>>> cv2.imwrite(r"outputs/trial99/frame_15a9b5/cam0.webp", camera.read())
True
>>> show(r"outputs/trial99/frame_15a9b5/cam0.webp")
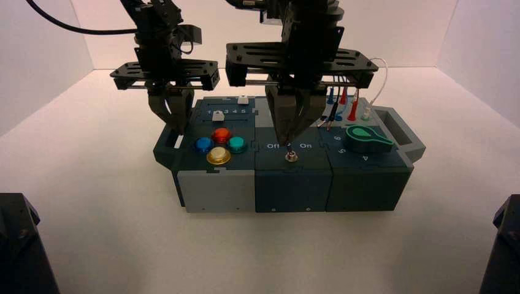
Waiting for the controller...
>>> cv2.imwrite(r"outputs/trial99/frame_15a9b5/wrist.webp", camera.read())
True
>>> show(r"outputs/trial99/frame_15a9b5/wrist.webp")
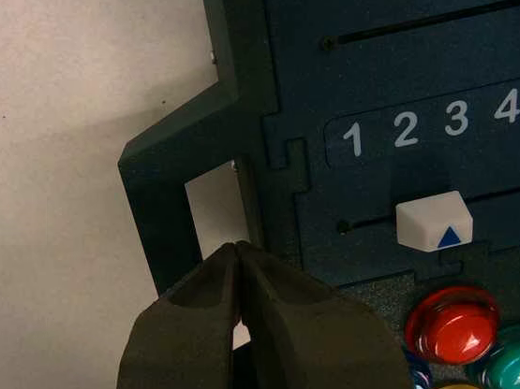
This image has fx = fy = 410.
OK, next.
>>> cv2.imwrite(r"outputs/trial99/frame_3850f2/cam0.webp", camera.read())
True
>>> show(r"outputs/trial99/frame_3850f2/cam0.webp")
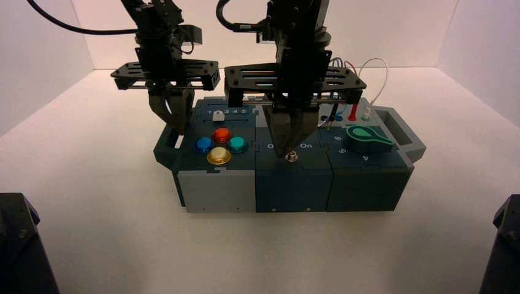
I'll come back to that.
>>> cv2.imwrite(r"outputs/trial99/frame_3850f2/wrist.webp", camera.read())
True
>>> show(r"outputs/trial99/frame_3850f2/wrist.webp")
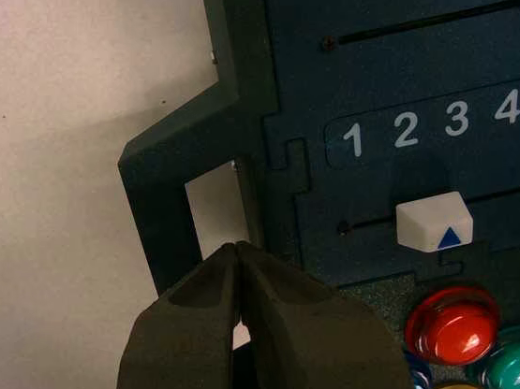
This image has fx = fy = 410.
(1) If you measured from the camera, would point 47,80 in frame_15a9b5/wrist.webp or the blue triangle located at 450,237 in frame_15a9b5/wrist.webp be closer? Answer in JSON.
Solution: {"answer": "blue triangle located at 450,237 in frame_15a9b5/wrist.webp"}
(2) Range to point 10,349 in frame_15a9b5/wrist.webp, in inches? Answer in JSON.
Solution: {"answer_in": 9.0}
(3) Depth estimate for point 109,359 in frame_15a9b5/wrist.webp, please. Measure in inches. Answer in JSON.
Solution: {"answer_in": 9.6}
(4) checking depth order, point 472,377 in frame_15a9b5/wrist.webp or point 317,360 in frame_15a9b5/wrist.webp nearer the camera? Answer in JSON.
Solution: {"answer": "point 317,360 in frame_15a9b5/wrist.webp"}
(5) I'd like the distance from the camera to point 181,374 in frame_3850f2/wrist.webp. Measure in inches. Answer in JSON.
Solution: {"answer_in": 2.7}
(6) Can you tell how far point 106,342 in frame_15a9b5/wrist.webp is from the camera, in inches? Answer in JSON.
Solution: {"answer_in": 9.4}
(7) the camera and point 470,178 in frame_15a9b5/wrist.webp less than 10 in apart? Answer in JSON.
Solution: {"answer": true}
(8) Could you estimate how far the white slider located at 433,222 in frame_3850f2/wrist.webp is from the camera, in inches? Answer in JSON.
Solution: {"answer_in": 4.7}
